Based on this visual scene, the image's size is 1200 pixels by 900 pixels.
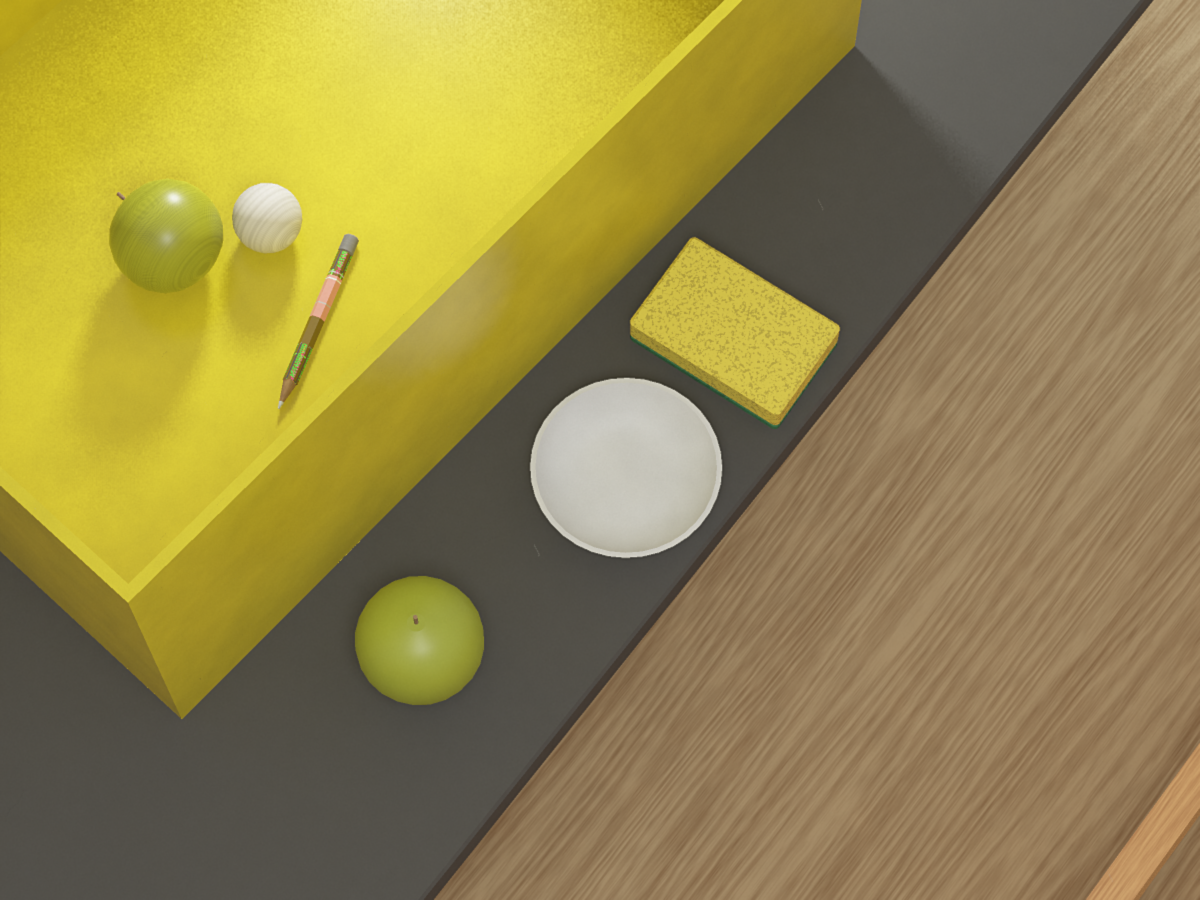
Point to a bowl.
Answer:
[626, 467]

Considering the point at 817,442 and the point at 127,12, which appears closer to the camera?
the point at 127,12

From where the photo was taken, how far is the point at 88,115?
1.982 metres

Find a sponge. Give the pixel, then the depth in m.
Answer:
(734, 332), 1.902 m

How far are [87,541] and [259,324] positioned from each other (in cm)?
17.1

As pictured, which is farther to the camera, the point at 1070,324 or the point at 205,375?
the point at 1070,324

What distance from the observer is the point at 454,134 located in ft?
6.484

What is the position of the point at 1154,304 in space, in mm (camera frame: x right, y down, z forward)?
(485, -127, 2762)

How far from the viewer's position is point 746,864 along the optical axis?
101.83 inches

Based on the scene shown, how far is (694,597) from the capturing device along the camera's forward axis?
105.04 inches

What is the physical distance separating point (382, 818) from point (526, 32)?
516 mm

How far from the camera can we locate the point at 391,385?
5.698 feet

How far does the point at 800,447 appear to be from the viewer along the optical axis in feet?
8.911

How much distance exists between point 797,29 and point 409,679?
452 millimetres

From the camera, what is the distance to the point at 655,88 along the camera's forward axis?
1749mm

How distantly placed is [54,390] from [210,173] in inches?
6.70

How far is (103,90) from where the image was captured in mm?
1988

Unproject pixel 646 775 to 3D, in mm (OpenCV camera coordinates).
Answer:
(38, 269, 2613)
